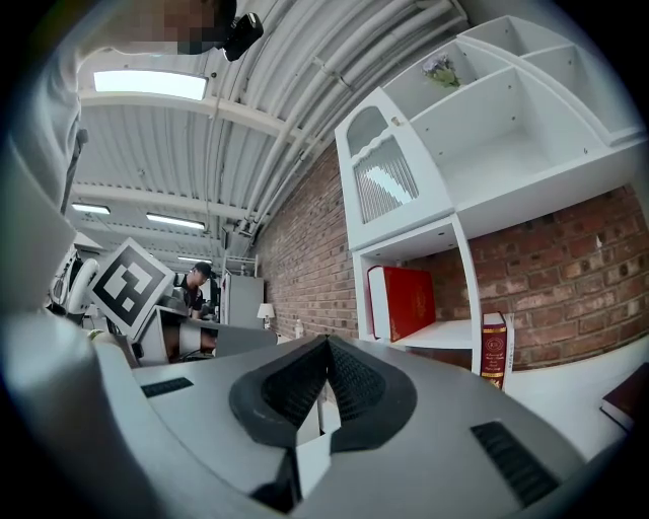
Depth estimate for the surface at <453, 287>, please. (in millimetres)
About 451 mm
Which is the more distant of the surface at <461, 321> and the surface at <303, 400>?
The surface at <461, 321>
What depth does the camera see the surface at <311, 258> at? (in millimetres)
About 1286 mm
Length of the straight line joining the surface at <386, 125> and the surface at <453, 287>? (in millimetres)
About 604 mm
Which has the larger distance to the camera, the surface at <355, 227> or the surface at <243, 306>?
The surface at <243, 306>
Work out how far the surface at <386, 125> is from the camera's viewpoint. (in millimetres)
About 387 mm
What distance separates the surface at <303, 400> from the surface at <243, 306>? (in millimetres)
About 2359 mm
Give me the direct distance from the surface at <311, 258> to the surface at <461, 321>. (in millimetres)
About 1094 mm
